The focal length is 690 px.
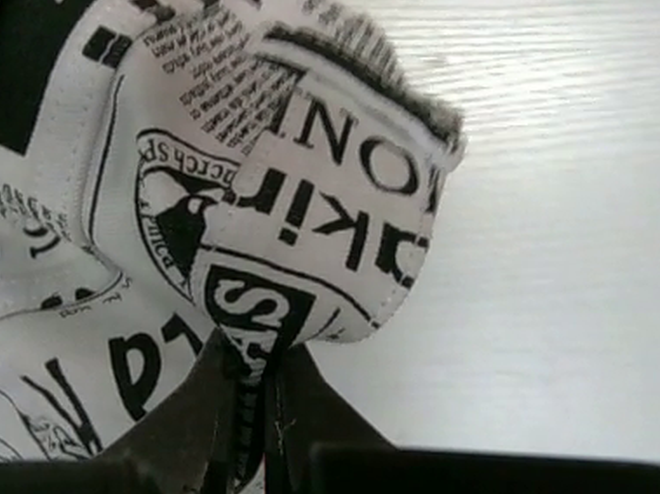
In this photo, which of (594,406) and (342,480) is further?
(594,406)

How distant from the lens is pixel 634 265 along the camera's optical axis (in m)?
0.265

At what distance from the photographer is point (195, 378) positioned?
0.109 m

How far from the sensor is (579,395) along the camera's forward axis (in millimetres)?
270

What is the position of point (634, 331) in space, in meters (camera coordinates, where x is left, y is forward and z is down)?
(-0.112, 0.268, 0.031)

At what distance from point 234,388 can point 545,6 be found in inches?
7.86

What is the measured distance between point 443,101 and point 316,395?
17.6cm

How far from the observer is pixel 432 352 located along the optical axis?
0.270 meters

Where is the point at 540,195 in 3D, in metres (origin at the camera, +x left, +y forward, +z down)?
(-0.076, 0.261, -0.019)

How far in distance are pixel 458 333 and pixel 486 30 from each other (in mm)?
112

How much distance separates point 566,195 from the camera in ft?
0.855

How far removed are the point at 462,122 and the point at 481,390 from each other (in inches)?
3.98

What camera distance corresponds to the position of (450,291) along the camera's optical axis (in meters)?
0.267

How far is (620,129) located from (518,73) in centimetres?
4.1

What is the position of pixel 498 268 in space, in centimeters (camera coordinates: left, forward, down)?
(-6.2, 26.6, 0.8)

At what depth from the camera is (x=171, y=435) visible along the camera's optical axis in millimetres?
86

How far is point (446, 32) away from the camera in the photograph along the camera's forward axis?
0.826ft

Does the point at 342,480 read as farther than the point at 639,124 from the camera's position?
No

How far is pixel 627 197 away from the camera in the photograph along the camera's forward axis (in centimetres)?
26.1

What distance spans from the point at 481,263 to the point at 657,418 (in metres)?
0.088

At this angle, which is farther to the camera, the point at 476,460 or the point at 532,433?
the point at 532,433
